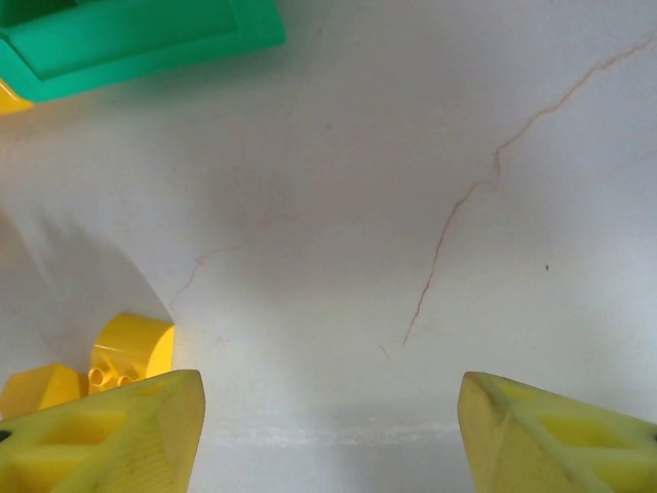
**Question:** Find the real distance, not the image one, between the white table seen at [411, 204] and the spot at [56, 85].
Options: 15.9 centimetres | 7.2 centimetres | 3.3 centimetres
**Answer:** 15.9 centimetres

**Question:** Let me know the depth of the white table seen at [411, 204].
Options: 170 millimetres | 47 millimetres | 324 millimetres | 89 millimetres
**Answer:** 170 millimetres

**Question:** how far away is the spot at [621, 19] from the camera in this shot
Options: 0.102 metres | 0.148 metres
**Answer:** 0.148 metres

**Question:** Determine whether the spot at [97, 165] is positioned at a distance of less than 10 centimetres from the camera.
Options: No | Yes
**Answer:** No

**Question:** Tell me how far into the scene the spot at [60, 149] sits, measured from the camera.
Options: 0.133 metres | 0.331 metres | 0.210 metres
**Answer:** 0.210 metres

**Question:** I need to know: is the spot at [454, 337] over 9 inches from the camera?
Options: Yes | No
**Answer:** No

